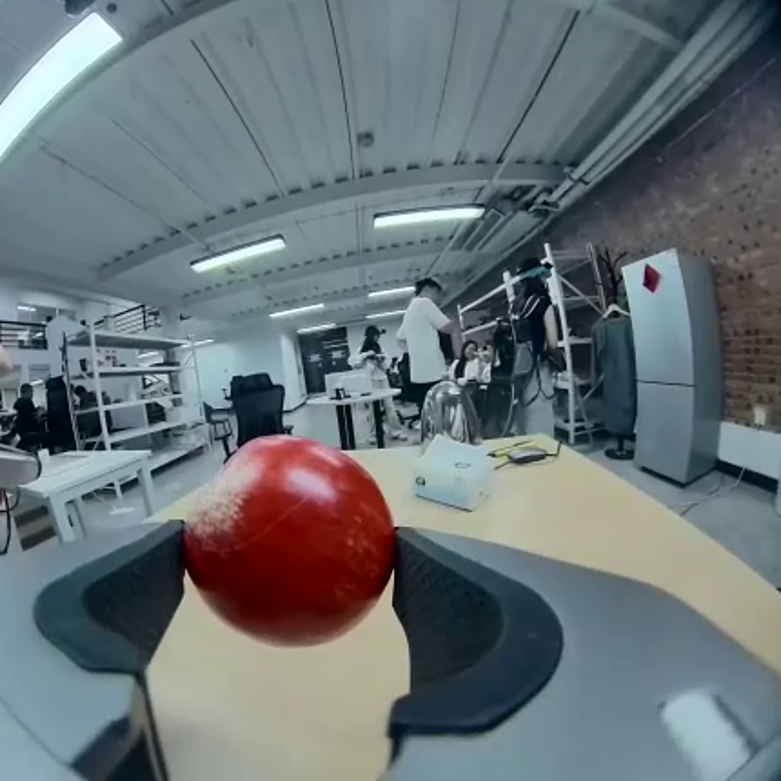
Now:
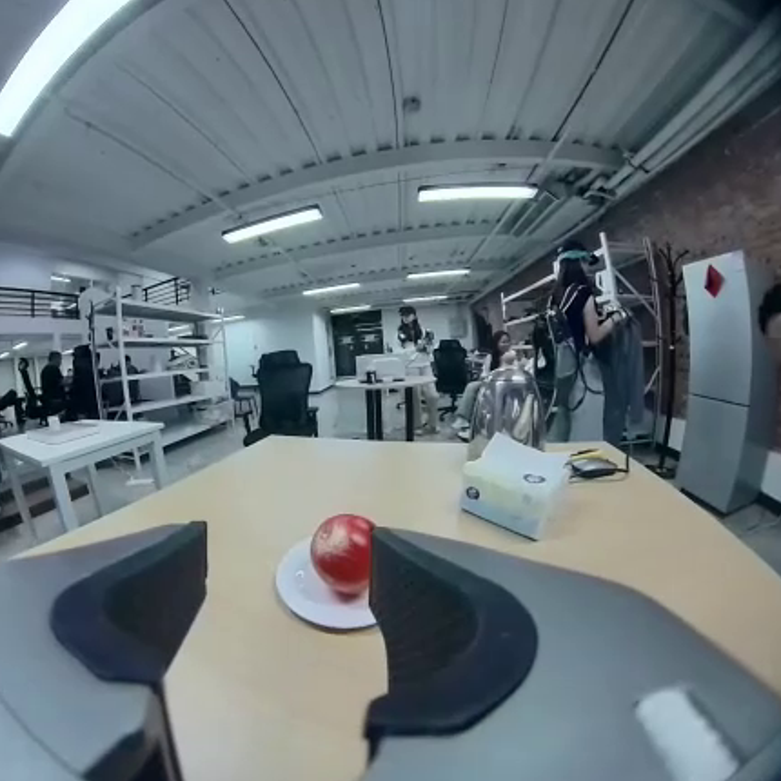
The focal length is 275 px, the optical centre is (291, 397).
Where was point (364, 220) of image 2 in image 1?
[324, 246]
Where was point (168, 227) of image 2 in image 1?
[137, 258]
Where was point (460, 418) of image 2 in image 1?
[426, 425]
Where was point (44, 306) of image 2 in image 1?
[11, 336]
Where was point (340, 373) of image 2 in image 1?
[310, 390]
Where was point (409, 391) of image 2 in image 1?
[377, 404]
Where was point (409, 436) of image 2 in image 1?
[380, 445]
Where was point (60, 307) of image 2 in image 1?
[27, 338]
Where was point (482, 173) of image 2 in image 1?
[432, 198]
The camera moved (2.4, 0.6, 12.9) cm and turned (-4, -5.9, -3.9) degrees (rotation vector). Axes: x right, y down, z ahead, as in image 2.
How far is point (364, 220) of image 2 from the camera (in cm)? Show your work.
In image 1: (324, 246)
Lens distortion: too large to triangulate
Estimated depth ≈ 326.7 cm
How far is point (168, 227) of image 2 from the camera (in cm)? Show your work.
In image 1: (137, 258)
Lens distortion: too large to triangulate
Estimated depth ≈ 279.3 cm
